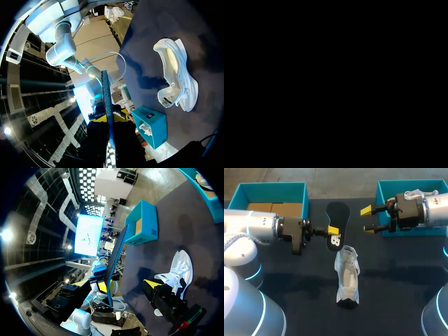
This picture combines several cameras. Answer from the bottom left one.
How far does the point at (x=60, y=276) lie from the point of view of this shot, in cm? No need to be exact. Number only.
475
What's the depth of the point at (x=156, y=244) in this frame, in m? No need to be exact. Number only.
0.45
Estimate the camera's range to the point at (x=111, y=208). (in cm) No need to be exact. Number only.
561
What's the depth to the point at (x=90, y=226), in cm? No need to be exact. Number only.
155
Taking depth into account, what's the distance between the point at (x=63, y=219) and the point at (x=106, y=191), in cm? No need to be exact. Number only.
387
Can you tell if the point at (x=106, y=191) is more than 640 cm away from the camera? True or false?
false
